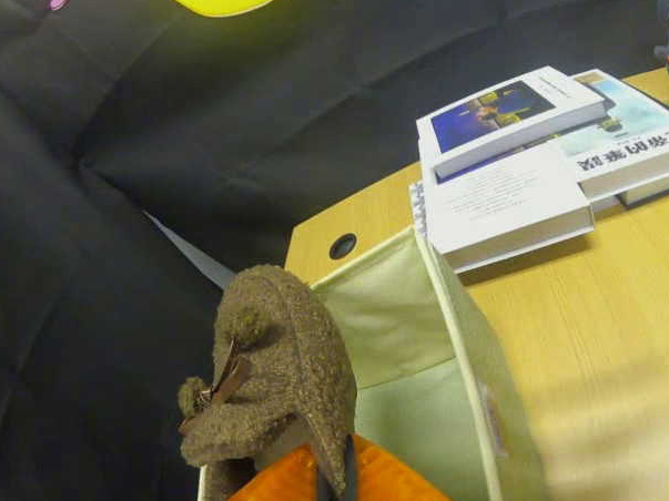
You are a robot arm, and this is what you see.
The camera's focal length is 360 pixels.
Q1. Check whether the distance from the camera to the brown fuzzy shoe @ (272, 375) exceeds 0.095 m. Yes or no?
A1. yes

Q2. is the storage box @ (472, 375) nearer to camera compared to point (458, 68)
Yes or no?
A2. yes

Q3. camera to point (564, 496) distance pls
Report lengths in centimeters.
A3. 16.1 cm

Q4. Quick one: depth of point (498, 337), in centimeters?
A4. 30.0 cm

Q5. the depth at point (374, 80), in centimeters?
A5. 58.9 cm

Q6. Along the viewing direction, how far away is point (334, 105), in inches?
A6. 24.8 in

